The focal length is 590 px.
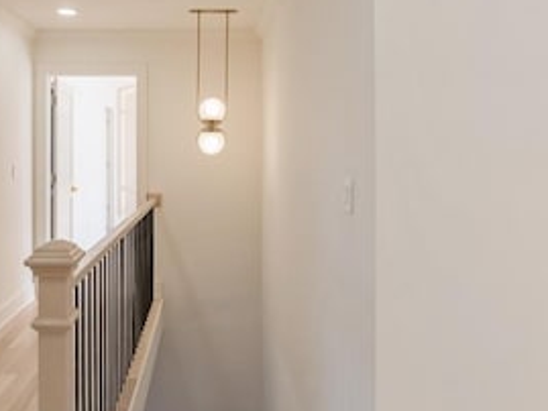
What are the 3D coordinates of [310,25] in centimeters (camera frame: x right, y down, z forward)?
(17, -89, 284)

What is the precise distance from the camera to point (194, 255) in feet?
17.4

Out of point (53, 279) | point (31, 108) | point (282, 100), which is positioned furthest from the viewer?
point (31, 108)

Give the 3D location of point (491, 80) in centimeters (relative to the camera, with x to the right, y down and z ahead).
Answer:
(65, -39, 185)

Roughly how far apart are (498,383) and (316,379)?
3.72 feet

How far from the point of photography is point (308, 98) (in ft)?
9.75

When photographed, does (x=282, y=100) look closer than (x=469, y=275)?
No

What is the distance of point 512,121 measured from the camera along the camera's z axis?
6.14 feet

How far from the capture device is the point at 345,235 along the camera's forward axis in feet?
7.42

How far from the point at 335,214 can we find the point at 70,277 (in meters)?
1.12

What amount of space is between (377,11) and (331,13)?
0.64m

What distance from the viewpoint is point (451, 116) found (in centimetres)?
185

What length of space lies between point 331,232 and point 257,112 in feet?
9.66

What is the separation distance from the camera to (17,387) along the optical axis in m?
3.30

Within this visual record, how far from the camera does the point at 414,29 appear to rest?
181cm

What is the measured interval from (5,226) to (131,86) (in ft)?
9.18

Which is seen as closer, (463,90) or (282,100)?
(463,90)

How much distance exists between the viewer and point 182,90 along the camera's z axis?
518 centimetres

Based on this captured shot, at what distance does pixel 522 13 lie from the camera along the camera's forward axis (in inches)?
72.7

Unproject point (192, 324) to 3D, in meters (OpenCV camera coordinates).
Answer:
(-0.76, 1.04, 5.33)

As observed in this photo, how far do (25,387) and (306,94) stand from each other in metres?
2.28

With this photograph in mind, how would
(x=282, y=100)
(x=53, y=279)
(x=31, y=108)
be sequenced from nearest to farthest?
1. (x=53, y=279)
2. (x=282, y=100)
3. (x=31, y=108)

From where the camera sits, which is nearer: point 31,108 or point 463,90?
point 463,90
